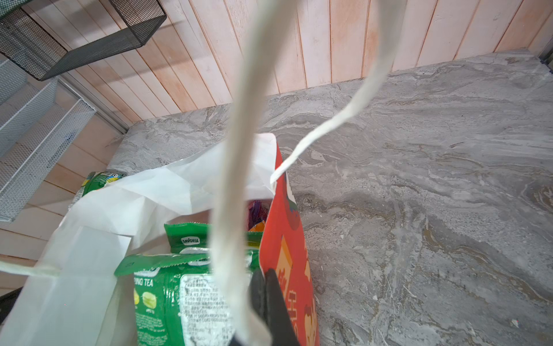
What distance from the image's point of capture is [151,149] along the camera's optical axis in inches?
24.43

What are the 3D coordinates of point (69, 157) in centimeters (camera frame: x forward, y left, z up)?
(62.0, 62.1, 3.8)

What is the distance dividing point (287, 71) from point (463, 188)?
422mm

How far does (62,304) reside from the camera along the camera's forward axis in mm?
145

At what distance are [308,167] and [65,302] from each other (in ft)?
1.219

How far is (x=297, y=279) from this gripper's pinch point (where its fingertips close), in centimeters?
4.6

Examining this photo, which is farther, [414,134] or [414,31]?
[414,31]

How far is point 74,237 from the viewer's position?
6.31 inches

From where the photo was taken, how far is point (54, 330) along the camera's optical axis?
0.139 m

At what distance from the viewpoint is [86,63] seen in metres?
0.387

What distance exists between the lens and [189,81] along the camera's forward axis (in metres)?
0.574

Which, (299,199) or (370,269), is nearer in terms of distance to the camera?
(370,269)

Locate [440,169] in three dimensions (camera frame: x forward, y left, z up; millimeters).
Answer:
(327, -302, 0)

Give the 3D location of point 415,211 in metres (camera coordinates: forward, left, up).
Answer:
(0.309, -0.244, -0.063)

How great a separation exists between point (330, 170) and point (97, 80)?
0.748 meters

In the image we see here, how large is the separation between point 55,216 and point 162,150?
370mm

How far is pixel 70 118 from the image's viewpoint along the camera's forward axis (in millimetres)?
542

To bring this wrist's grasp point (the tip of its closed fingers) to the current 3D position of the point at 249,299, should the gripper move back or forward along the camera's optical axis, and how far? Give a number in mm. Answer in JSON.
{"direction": "back", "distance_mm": 22}

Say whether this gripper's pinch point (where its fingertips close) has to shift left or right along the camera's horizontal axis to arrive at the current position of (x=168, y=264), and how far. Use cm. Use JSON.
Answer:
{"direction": "left", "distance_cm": 7.2}

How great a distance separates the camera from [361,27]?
0.410 meters

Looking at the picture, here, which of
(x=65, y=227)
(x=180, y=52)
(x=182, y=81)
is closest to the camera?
(x=65, y=227)

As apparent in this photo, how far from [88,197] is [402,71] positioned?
617 mm

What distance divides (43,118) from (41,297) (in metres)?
0.656

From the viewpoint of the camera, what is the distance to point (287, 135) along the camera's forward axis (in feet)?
1.552

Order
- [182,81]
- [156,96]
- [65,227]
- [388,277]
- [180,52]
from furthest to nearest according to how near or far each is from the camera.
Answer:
[156,96] → [182,81] → [180,52] → [388,277] → [65,227]

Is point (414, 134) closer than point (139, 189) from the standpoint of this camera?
No

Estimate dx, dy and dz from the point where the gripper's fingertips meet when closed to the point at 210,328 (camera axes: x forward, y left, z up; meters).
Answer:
(0.044, 0.036, -0.056)
